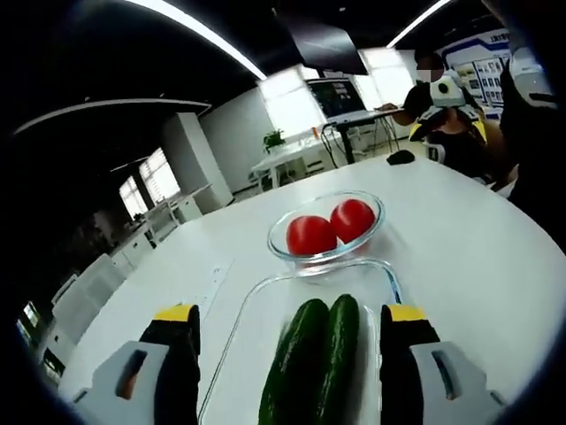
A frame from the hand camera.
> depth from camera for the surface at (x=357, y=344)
Approximately 13.8 cm.
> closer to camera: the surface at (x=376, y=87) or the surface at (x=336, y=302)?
That would be the surface at (x=336, y=302).
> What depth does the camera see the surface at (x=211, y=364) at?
It's 16.1 cm away.
